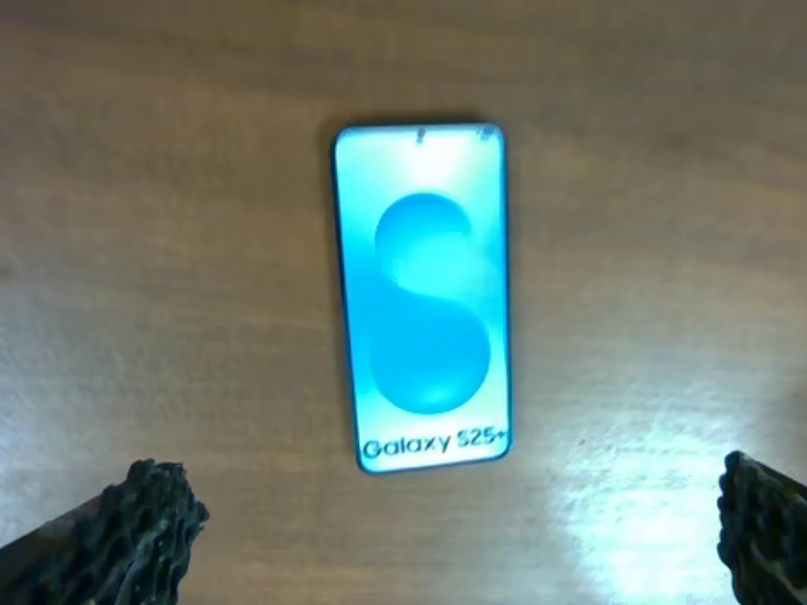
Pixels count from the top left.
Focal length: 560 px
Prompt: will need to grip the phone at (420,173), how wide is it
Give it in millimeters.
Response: I'd put it at 74 mm.

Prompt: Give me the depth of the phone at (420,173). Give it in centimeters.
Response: I'd say 24.2 cm.

